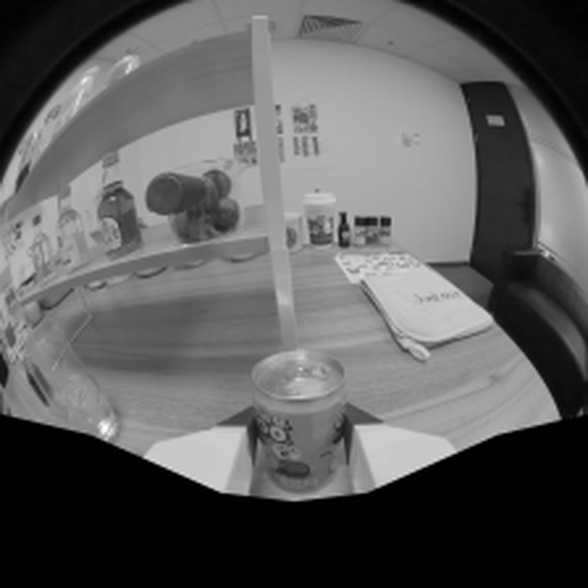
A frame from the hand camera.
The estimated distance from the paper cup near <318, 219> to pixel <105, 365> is 21.9 inches.
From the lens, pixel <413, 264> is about 19.2 inches away.
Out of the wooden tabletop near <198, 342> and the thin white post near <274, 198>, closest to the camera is the thin white post.
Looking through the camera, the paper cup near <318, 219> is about 21.9 inches away.
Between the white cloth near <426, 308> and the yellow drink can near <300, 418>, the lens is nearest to the yellow drink can.
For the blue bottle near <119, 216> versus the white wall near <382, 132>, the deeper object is the white wall.
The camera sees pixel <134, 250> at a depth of 6.3 inches.
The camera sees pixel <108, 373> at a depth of 9.2 inches.
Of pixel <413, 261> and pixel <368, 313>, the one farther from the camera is pixel <413, 261>.
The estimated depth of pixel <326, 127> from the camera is 59.7 inches.
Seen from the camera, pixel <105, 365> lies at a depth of 9.8 inches.
